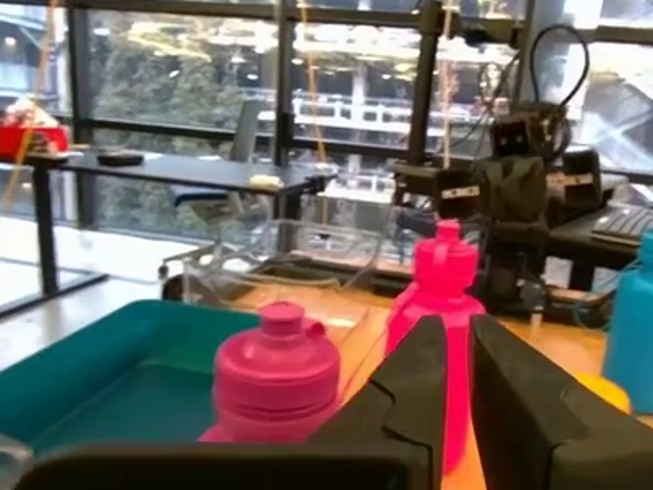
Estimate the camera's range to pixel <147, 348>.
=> 54.9 cm
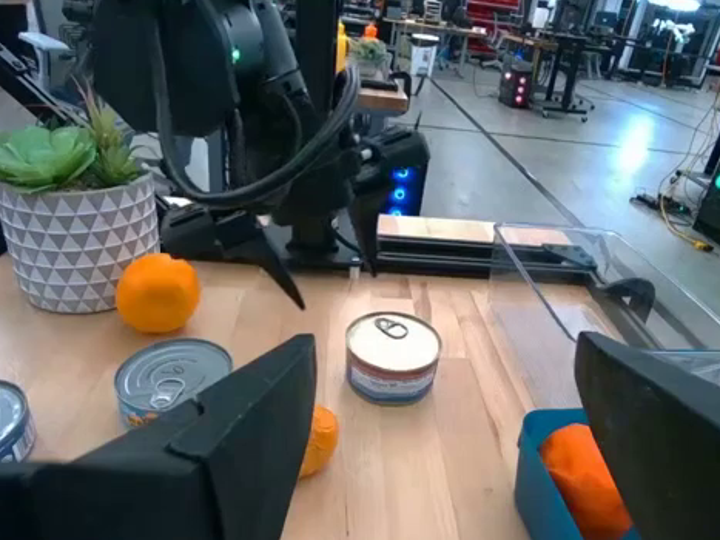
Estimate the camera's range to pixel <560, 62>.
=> 559.0 cm
